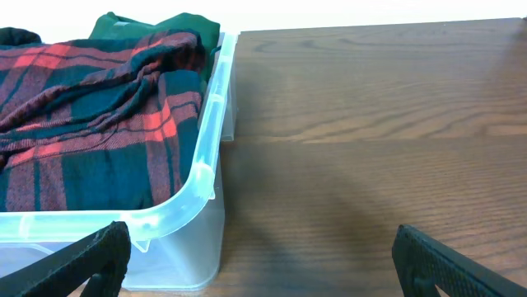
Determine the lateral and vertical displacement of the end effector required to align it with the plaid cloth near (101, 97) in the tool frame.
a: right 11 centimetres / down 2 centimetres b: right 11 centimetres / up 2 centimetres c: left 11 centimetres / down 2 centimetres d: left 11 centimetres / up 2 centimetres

d: left 11 centimetres / up 2 centimetres

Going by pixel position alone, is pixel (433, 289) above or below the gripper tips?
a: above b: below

b: below

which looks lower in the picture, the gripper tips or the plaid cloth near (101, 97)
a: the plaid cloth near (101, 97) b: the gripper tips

b: the gripper tips

